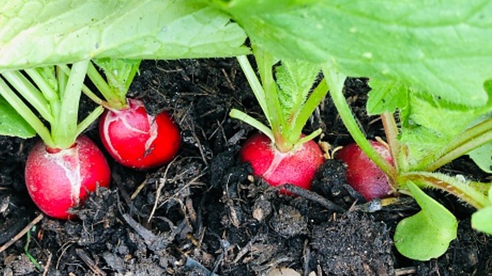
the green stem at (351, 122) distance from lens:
32.1cm
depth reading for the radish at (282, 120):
34.9cm
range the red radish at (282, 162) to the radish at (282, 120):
1.7cm
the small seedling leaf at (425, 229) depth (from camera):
33.6cm
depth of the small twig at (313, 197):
35.3cm
